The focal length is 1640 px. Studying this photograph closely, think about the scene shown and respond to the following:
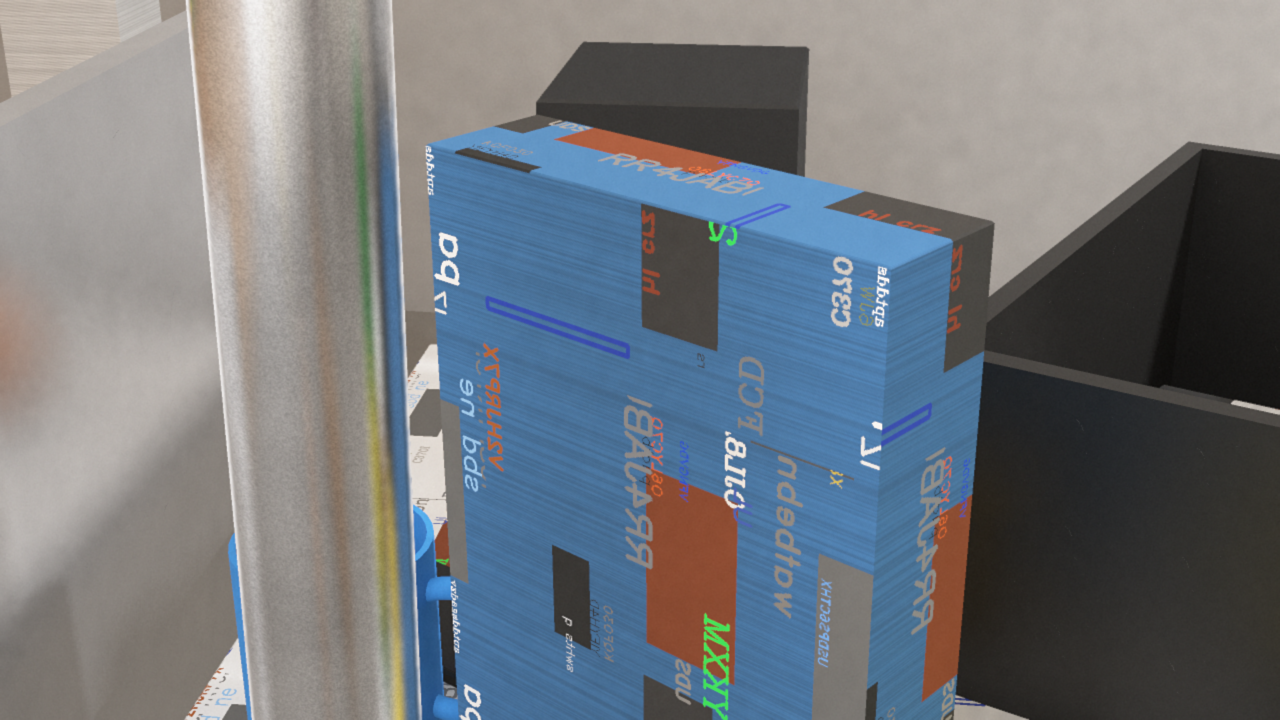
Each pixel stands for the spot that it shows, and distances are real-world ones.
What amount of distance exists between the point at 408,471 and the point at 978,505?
382 millimetres

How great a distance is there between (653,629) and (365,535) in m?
0.202

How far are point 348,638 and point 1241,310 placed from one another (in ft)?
2.544

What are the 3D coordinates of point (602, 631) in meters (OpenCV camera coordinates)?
(-0.014, 0.099, 0.597)

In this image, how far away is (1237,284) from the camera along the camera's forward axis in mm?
1024

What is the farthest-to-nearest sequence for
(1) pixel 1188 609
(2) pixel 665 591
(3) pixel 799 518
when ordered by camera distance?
(1) pixel 1188 609 → (2) pixel 665 591 → (3) pixel 799 518

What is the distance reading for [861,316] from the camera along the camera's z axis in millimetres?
473

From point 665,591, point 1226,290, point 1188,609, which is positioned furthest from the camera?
point 1226,290

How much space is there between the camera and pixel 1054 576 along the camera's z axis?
2.352ft

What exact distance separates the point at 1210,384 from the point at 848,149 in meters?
2.093

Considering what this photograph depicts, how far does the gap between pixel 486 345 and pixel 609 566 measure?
91 millimetres

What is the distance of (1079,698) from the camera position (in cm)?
73.0

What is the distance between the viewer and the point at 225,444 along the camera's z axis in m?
0.962

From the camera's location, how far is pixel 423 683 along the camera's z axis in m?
0.701

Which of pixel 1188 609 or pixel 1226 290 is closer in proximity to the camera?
pixel 1188 609

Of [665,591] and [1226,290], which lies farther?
[1226,290]

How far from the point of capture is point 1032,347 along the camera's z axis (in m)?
0.806

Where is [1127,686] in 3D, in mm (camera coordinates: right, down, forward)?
(213, 143, 715)

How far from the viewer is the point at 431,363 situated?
113.7 centimetres

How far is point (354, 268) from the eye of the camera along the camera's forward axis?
369mm

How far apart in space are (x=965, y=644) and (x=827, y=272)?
33.3 centimetres

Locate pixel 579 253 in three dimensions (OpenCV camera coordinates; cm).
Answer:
(-2.0, -3.6, 54.6)

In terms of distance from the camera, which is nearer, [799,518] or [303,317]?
[303,317]
